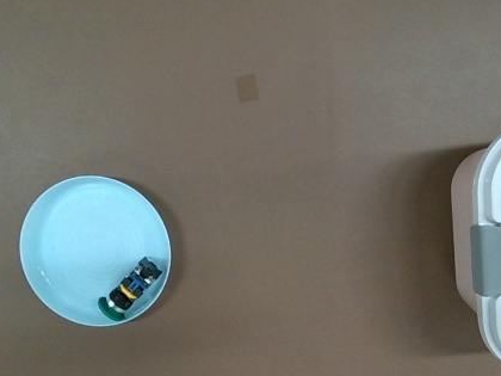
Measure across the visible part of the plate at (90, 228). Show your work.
Physical size ~ 18.4 cm
Edges: (95, 176), (95, 326)
Apparent size = 326 - 176 = 150 px
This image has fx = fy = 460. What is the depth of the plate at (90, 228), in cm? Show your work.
Depth = focal length * physical size / apparent size = 460 * 18.4 / 150 = 56.4 cm
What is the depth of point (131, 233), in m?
0.567
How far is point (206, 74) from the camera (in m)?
0.535
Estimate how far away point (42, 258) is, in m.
0.576
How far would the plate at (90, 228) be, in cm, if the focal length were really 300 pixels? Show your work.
Depth = focal length * physical size / apparent size = 300 * 18.4 / 150 = 36.8 cm
